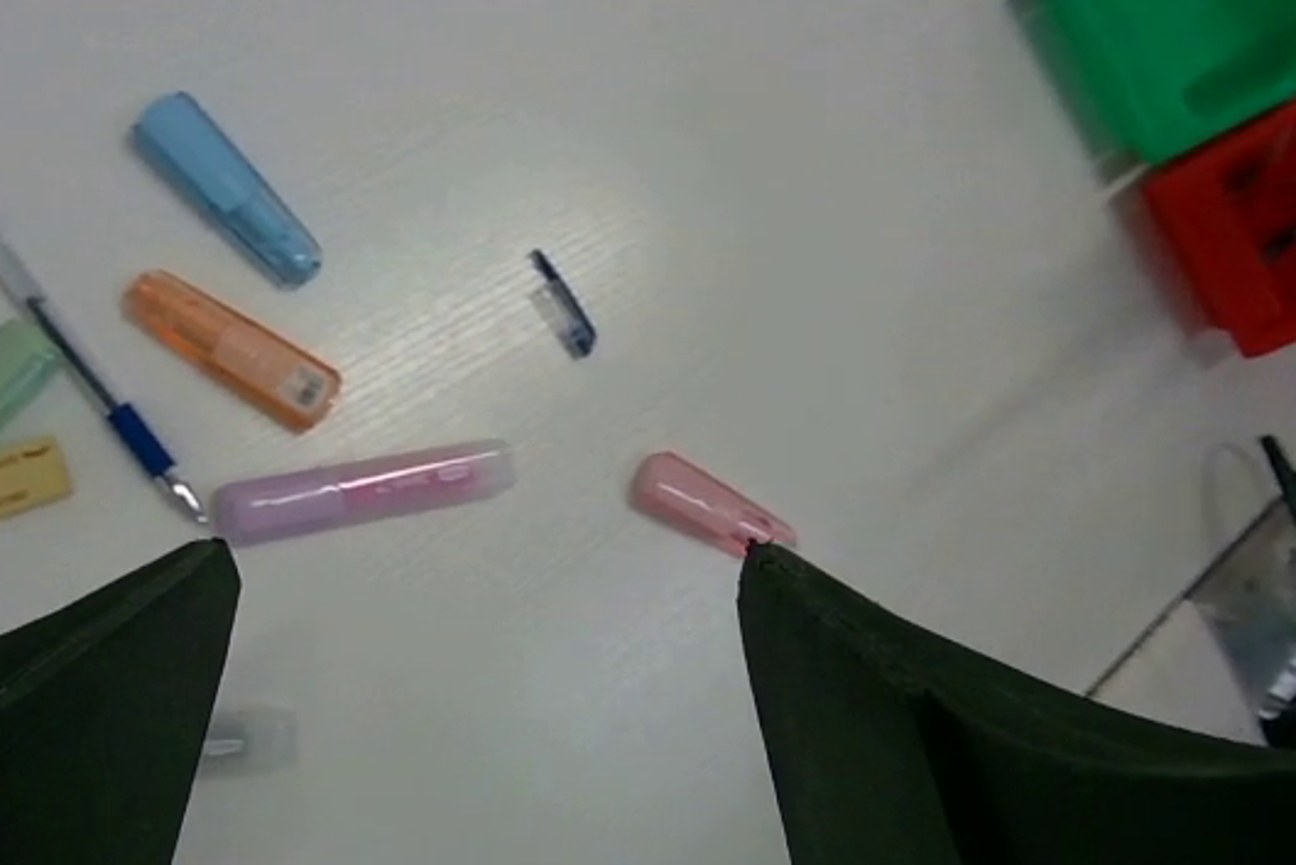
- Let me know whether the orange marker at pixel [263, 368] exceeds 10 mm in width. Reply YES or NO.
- YES
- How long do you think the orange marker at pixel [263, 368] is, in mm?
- I'd guess 83 mm.
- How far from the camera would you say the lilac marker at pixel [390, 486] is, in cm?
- I'd estimate 37.7 cm.
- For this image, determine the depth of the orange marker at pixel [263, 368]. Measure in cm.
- 36.4 cm.
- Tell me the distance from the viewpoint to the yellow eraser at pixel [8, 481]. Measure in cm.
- Maybe 33.1 cm.
